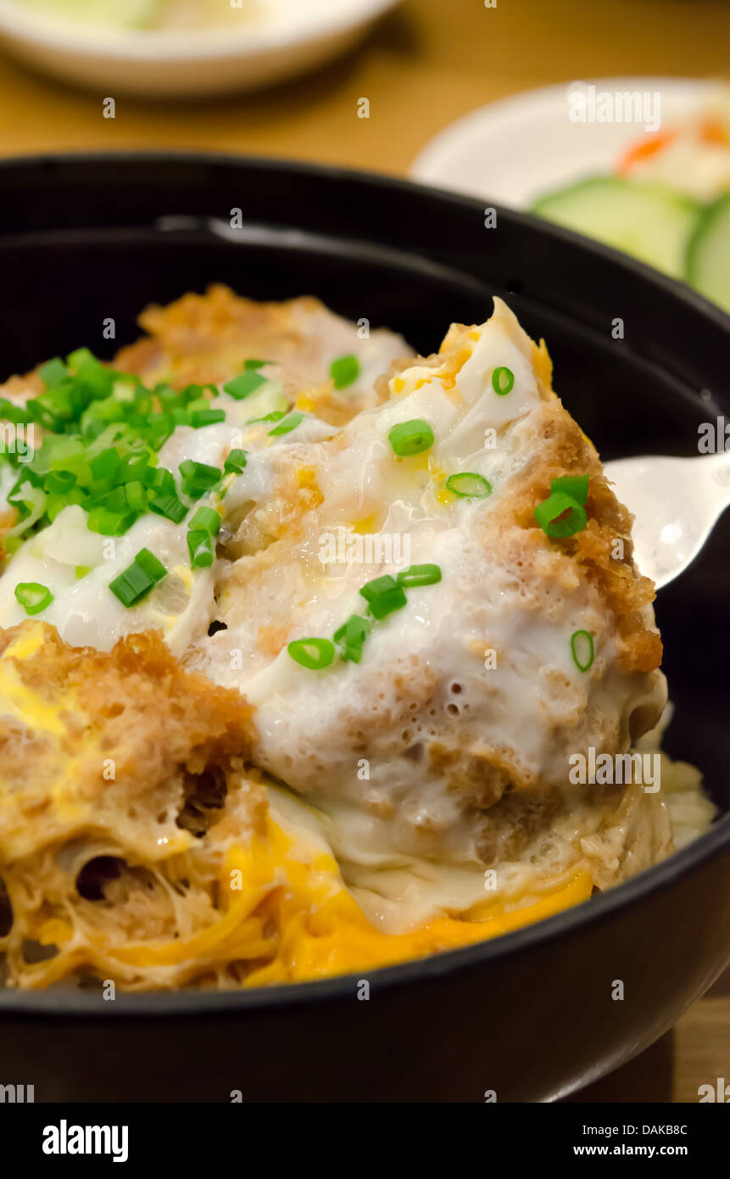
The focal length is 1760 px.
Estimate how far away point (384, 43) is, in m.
0.503
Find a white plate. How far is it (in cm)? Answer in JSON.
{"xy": [543, 139], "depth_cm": 46.1}
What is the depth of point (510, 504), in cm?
27.0
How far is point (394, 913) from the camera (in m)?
0.267
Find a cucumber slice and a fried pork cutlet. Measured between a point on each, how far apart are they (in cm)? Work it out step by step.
Cucumber slice: at (627, 218), depth ≈ 43.1 cm
Fried pork cutlet: at (456, 620), depth ≈ 26.4 cm
Gap in the image plane ≈ 10.8 cm
Depth gap = 43.1 − 26.4 = 16.7 cm
Straight-line distance = √(gap in the image plane² + depth gap²) = √(10.8² + 16.7²) = 19.9 cm
